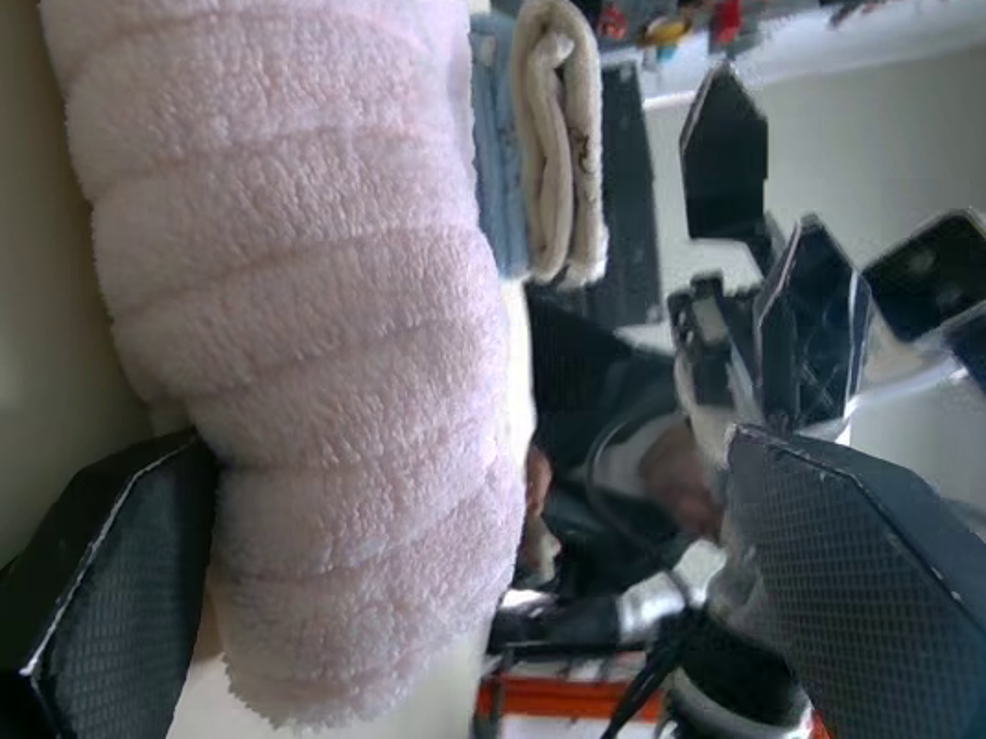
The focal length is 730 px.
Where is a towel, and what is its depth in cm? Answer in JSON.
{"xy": [268, 94], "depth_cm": 7.8}
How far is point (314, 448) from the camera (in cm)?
8.1
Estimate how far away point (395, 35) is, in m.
0.089
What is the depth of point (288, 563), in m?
0.086
